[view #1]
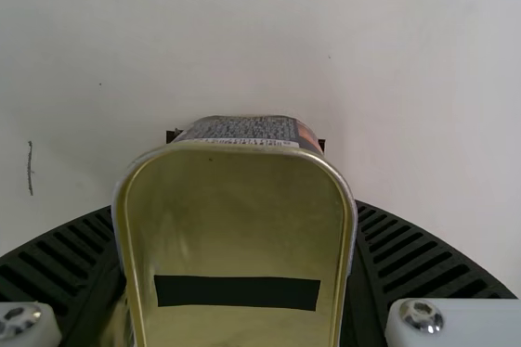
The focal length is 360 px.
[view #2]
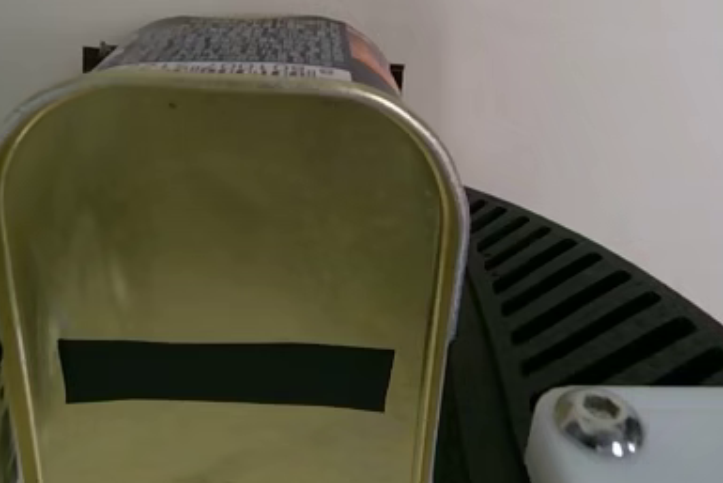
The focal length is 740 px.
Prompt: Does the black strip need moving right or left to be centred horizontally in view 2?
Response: Right

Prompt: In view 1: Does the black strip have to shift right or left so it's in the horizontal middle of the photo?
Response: Right

